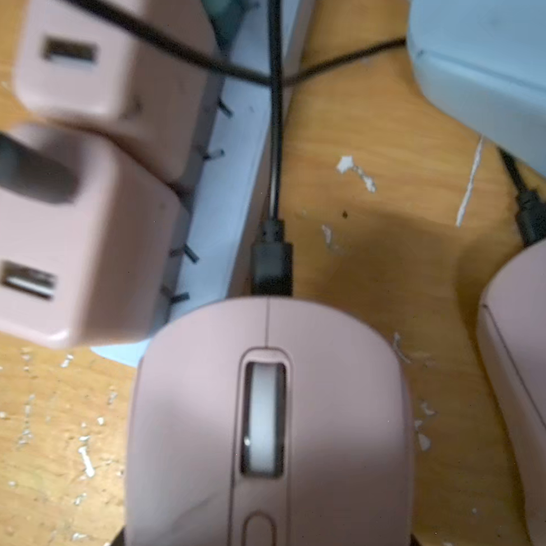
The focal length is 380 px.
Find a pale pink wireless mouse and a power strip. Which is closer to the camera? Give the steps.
Pale pink wireless mouse: at (267, 485), depth ≈ 6.5 cm
Power strip: at (227, 207), depth ≈ 11.3 cm
Comparison: 6.5 < 11.3
Closer: pale pink wireless mouse
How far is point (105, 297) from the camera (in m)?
0.080
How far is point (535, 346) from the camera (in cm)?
10.0
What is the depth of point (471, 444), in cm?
12.5
